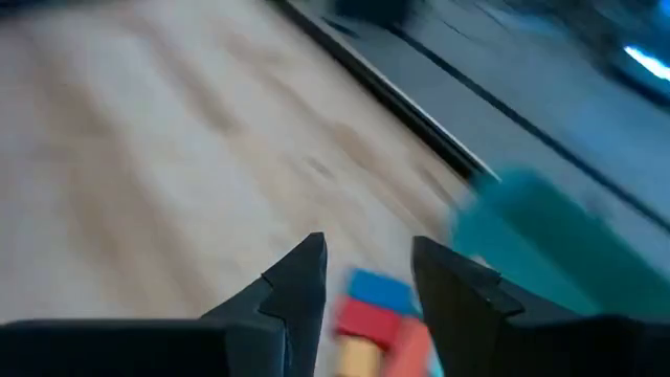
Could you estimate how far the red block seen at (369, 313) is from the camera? Approximately 0.305 meters
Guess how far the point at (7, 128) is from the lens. Approximately 0.404 meters
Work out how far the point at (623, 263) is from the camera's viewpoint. Approximately 0.329 meters
